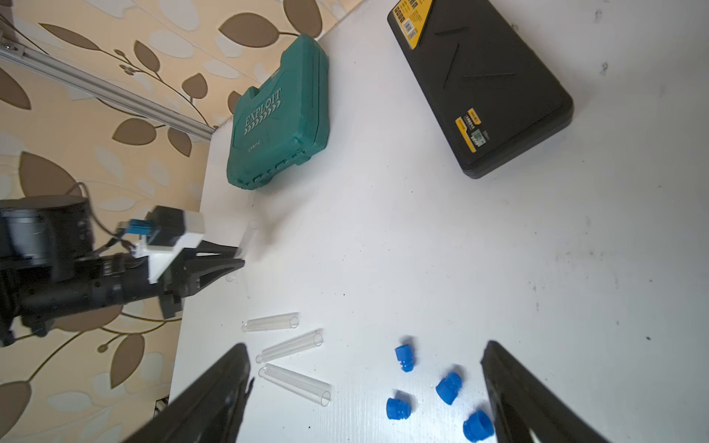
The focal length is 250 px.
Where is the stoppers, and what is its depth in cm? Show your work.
Pixel: (447, 387)
Edges: (441, 398), (459, 375)
Apparent span = sqrt((459 - 441)**2 + (398 - 375)**2) = 29 px
Physical span ~ 2.4 cm
Distance = focal length * physical span / apparent span = 250 * 2.4 / 29 = 20.7 cm
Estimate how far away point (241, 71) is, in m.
0.54
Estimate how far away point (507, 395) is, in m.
0.08
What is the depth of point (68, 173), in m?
0.58
